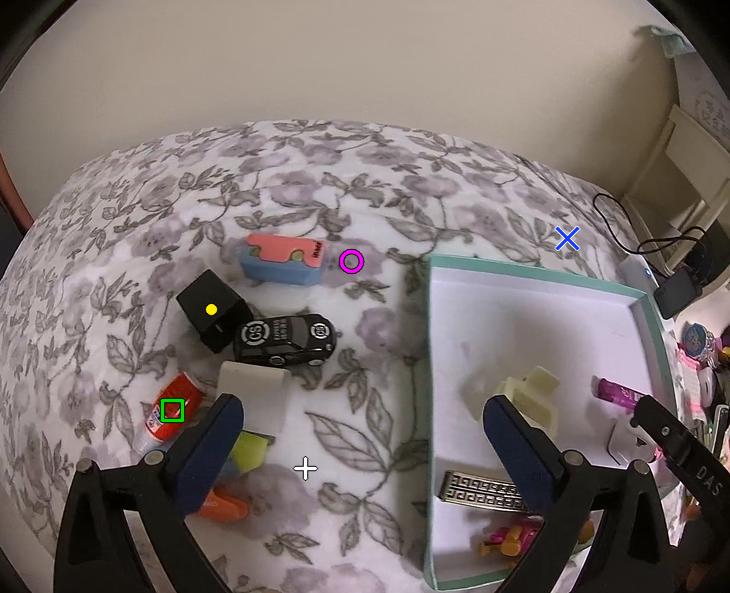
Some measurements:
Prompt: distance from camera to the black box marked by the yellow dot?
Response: 0.181 m.

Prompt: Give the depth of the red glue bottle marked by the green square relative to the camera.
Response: 0.150 m.

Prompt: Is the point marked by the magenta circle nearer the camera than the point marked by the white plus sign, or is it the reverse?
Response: The point marked by the white plus sign.

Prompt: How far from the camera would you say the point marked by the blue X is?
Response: 0.286 m.

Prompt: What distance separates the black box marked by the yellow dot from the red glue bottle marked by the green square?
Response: 0.077 m.

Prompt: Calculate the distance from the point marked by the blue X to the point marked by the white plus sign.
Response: 0.368 m.

